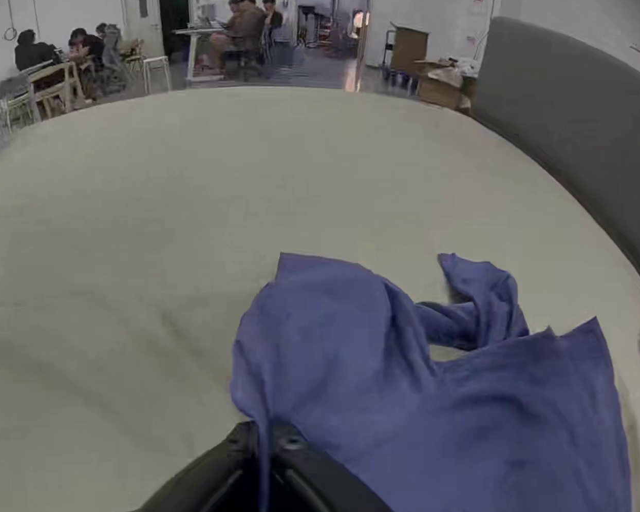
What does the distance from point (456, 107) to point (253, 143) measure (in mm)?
4541

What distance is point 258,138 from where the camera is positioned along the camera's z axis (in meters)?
0.53

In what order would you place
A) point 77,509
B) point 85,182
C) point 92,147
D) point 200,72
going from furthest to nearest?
point 200,72 > point 92,147 > point 85,182 > point 77,509

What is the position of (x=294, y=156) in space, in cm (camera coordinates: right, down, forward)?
(-3.9, -17.0, 48.3)

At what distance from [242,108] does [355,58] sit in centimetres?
732.3

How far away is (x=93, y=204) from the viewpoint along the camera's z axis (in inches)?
12.72

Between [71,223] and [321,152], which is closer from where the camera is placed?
[71,223]

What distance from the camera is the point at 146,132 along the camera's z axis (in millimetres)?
534

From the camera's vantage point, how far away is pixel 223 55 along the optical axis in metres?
3.24

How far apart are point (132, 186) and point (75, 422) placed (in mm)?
337

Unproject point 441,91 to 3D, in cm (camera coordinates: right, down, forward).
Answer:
(188.0, -243.0, 374.7)

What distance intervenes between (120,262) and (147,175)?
199 mm

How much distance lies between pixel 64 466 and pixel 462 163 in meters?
0.80

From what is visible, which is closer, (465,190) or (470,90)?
(465,190)

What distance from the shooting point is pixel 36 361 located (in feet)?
0.51

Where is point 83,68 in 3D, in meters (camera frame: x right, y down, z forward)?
(-2.843, -2.651, 2.457)

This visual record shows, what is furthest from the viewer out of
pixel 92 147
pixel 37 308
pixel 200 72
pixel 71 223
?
pixel 200 72

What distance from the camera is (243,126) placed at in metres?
0.58

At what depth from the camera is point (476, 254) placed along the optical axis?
362 millimetres

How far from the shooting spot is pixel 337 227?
34.7 cm

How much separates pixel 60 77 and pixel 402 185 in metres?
3.93

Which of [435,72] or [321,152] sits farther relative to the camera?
[435,72]

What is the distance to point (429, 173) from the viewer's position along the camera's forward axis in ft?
1.73
